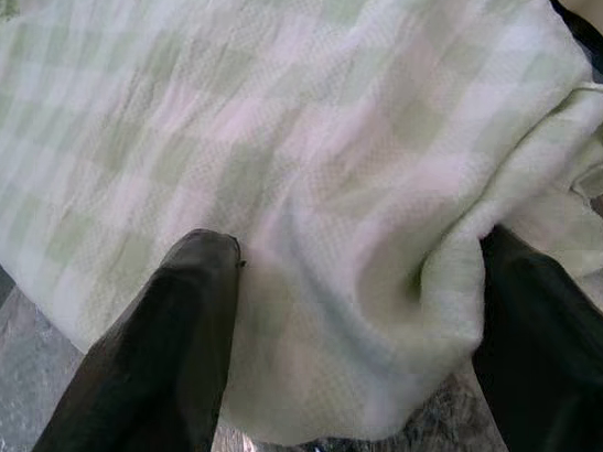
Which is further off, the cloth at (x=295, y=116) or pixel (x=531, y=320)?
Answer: cloth at (x=295, y=116)
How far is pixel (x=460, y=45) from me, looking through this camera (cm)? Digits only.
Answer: 10.3
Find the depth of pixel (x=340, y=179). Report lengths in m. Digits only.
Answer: 0.090
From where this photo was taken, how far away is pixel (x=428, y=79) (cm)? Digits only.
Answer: 9.9
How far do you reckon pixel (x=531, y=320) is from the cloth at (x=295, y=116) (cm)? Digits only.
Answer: 6.6
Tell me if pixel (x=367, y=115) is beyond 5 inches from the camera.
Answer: no
